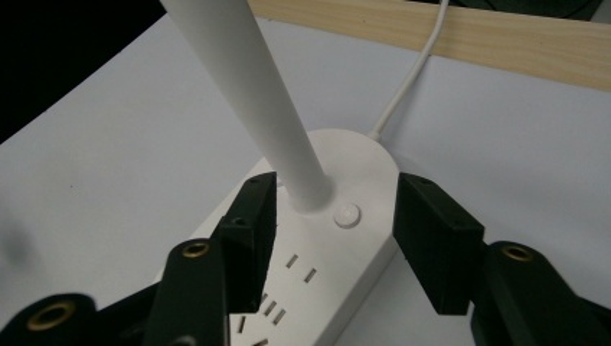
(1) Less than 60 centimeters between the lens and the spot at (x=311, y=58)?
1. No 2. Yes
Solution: 2
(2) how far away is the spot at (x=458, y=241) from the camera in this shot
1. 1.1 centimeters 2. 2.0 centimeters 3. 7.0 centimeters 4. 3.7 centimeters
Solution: 3
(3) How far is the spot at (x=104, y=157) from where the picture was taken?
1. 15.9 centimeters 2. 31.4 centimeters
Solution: 2
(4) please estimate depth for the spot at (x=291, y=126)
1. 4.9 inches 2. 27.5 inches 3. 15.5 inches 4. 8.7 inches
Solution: 1
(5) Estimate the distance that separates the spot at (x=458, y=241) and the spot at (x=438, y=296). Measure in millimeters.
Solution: 17 millimeters
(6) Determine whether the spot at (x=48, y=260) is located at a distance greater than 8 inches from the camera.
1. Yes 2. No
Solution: 1
